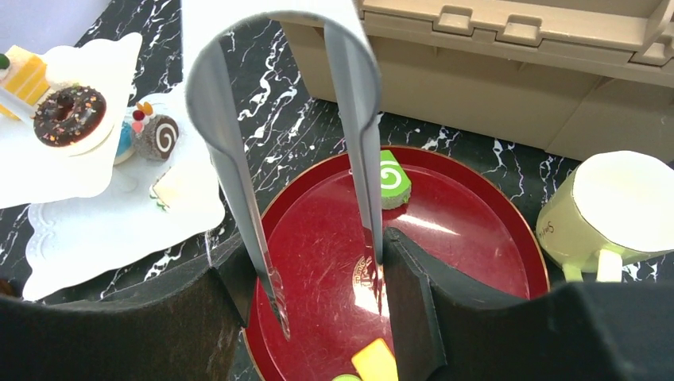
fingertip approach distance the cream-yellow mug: 5.9 cm
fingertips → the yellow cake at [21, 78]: 38.8 cm
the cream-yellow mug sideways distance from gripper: 20.5 cm right
